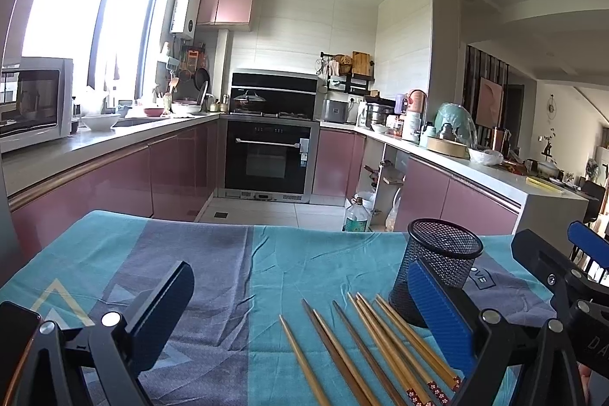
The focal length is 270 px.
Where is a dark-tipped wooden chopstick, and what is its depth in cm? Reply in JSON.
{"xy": [322, 400], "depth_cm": 15.2}
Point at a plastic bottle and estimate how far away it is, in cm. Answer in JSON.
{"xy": [356, 214], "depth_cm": 184.2}
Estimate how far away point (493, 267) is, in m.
0.343
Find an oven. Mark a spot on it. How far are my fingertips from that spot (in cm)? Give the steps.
Where the fingertips would meet: at (299, 255), depth ≈ 13.1 cm
Oven: at (270, 154), depth ≈ 238.6 cm
Ahead = object depth − fingertip depth = 238.6 − 13.1 = 225.5 cm
Right of the fingertips ≈ -27.1 cm
Down from the fingertips ≈ -32.3 cm
Total distance = √(ahead² + right² + down²) = √(225.5² + (-27.1)² + (-32.3)²) = 229.4 cm
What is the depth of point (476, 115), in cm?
297.1
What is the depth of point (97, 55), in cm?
115.5
